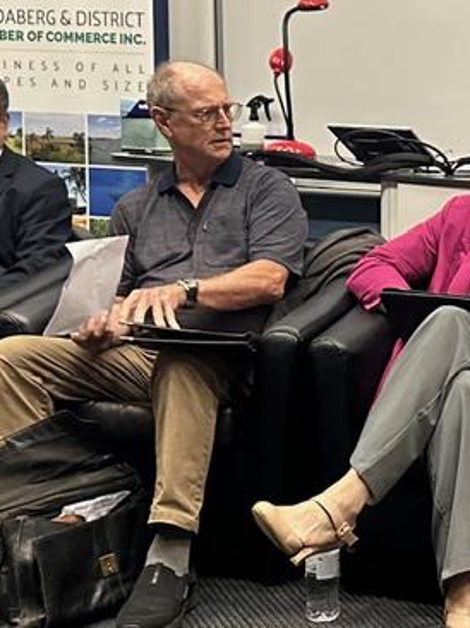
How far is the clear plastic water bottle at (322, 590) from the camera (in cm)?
331.6
